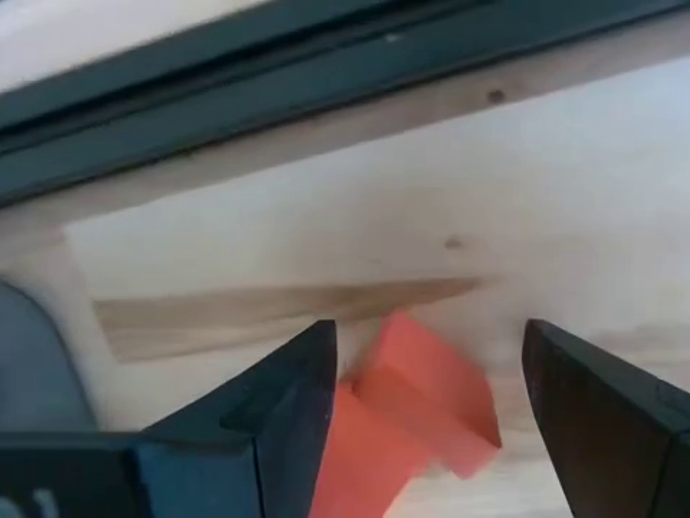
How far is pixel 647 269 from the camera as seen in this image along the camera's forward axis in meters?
0.096

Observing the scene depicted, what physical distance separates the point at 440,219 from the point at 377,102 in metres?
0.029

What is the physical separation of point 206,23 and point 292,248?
0.049 m

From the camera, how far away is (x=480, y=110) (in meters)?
0.096

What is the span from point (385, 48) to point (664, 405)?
7.5 centimetres

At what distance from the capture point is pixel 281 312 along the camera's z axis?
118mm

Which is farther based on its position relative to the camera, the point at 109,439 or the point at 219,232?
the point at 219,232

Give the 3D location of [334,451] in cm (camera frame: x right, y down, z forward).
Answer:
(-0.2, 4.4, 10.6)

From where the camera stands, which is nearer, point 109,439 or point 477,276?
point 109,439

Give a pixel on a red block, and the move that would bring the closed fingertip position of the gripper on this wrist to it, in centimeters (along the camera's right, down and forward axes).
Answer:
(401,412), offset (-0.8, 1.4, -0.7)

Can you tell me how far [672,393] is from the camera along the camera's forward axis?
6.5 cm

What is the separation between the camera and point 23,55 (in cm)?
11.6

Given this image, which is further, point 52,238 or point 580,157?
point 52,238

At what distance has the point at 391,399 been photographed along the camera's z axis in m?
0.100

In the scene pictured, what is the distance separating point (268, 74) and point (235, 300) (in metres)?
0.055

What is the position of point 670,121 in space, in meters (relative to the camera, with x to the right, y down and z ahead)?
(0.066, -0.028, 0.088)

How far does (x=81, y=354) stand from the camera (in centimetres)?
13.4

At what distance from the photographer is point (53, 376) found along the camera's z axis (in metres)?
0.132
